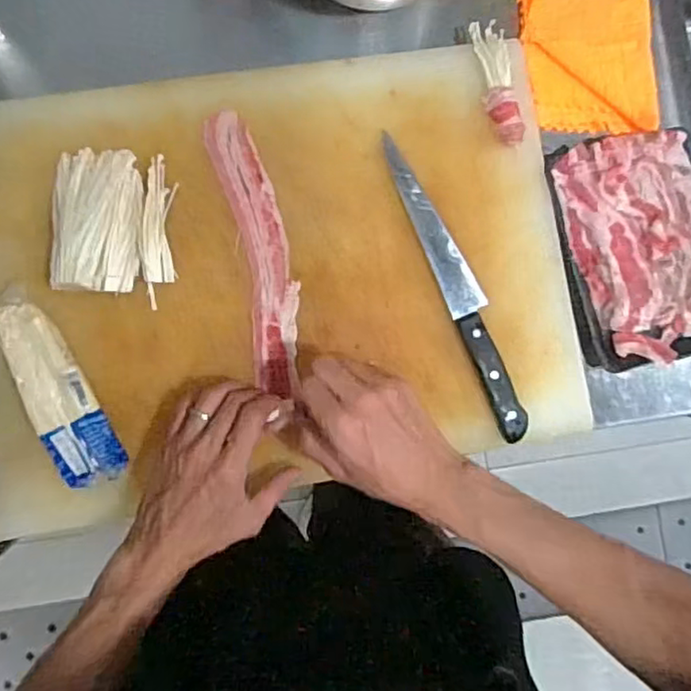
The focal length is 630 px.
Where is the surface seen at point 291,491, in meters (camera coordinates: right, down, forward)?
(-0.049, 0.119, 0.555)

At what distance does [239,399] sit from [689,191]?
485 millimetres

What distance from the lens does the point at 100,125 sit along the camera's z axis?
56.3 centimetres

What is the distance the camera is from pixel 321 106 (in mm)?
587

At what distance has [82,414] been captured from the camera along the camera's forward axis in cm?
53.8

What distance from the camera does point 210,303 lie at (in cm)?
57.9

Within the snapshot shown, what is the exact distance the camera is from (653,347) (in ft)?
2.118

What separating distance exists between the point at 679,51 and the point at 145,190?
623mm

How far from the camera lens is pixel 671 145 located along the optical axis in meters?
0.639

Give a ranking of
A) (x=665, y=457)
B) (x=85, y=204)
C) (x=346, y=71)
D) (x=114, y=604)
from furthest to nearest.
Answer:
(x=665, y=457)
(x=346, y=71)
(x=85, y=204)
(x=114, y=604)

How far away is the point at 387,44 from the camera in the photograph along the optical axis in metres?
0.703

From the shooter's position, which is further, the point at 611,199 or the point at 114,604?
the point at 611,199

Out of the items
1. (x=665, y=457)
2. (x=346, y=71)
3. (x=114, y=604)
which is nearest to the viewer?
(x=114, y=604)

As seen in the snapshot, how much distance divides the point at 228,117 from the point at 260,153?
4.6cm

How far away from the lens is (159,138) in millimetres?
571

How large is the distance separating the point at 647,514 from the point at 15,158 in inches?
56.91

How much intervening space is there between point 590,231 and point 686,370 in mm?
172

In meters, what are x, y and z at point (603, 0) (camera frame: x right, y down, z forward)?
(0.263, -0.358, 0.630)

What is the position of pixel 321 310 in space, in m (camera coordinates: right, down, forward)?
(-0.025, -0.037, 0.594)

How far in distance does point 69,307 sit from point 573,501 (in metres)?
1.209

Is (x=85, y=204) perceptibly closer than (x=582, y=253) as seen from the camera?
Yes

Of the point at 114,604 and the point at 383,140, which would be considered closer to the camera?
the point at 114,604

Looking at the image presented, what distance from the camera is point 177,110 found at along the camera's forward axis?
57.1 cm
